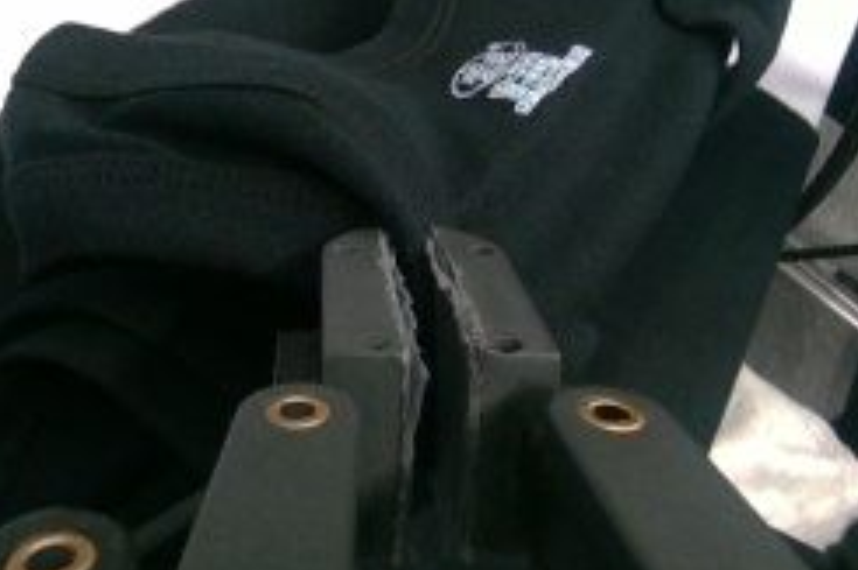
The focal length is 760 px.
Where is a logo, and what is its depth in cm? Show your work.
Pixel: (516, 71)
Opposite edges: (453, 78), (569, 78)
Size in the image = 569 − 453 = 116 px
Physical size ≈ 2.7 cm
Depth = focal length × physical size / size in the image = 760 × 2.7 / 116 = 17.7 cm
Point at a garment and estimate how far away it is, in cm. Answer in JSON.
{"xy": [267, 120], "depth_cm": 11.7}
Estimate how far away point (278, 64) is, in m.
0.129
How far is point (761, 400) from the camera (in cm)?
33.6
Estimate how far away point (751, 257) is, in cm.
27.1
